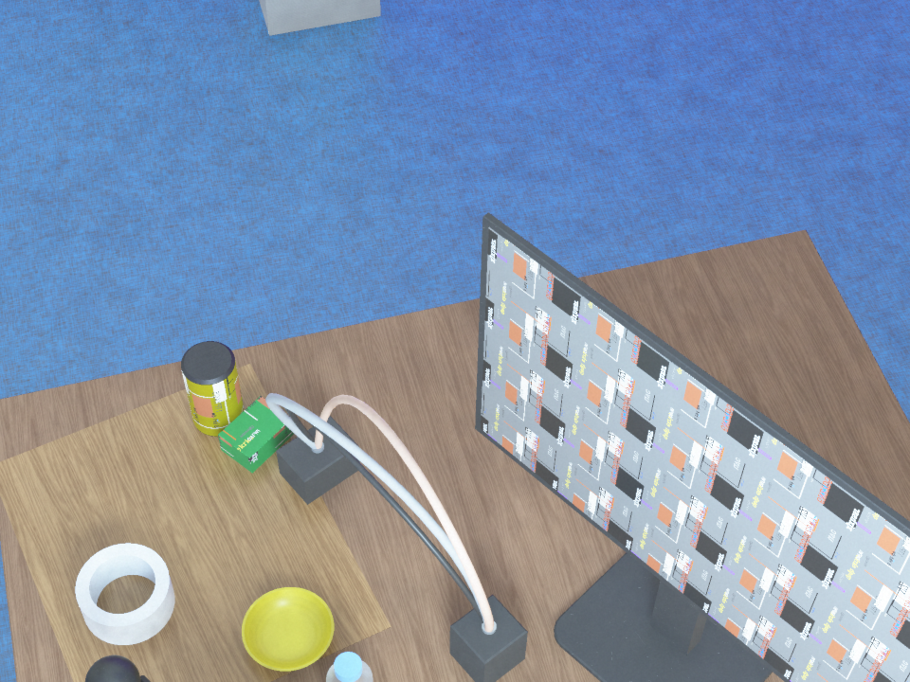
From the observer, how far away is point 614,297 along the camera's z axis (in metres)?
2.122

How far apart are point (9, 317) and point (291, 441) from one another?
1404 millimetres

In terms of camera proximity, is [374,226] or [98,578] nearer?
[98,578]

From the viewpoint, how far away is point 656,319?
6.891 feet

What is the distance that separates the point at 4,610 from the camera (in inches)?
107.73

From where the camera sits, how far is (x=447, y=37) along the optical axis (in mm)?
3623

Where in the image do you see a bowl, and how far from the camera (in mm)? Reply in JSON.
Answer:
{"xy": [287, 629], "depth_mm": 1817}

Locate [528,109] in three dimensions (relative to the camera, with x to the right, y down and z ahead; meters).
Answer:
(0.164, -0.517, 3.485)

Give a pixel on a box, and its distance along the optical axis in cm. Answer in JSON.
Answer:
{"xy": [254, 436], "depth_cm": 193.8}

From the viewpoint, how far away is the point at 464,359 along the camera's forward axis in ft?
6.751

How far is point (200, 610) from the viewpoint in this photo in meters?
1.835

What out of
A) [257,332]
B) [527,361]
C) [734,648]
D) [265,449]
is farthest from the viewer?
[257,332]

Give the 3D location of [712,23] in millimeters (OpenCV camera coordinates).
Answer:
(603, -746, 3661)

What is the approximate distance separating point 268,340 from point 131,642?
1.336m

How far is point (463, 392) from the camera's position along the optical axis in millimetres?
2026

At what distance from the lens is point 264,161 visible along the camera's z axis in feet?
11.099

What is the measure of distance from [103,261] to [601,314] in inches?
76.59

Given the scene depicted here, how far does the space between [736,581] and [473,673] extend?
349 millimetres

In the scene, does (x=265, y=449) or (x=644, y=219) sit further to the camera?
(x=644, y=219)
